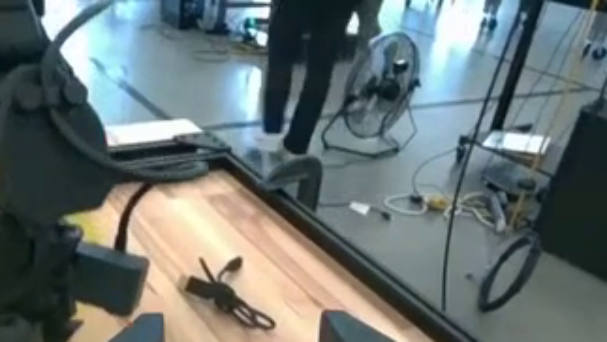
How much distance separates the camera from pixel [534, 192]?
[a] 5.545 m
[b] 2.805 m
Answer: [b] 2.805 m
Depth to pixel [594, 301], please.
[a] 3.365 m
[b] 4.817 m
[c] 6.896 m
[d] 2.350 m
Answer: [d] 2.350 m
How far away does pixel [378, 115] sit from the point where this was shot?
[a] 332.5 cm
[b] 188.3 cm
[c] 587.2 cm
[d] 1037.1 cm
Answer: [a] 332.5 cm
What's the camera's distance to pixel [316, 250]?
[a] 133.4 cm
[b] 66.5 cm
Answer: [b] 66.5 cm
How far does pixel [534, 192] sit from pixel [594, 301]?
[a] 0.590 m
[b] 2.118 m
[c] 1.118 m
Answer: [a] 0.590 m
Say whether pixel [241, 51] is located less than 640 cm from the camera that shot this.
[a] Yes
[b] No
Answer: [a] Yes
